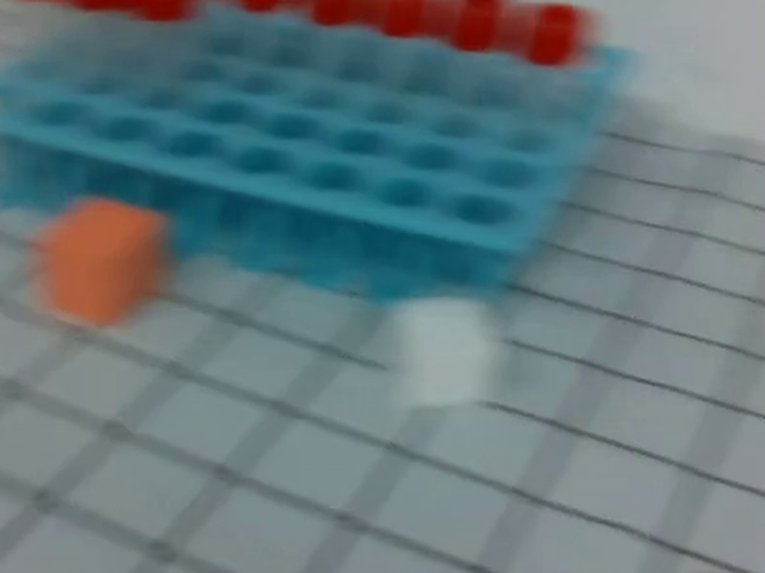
What's the minimum gripper opening that fits around the orange cube (millimeters)?
=> 47
Say the depth of the orange cube. Report lengths in millimeters.
=> 414
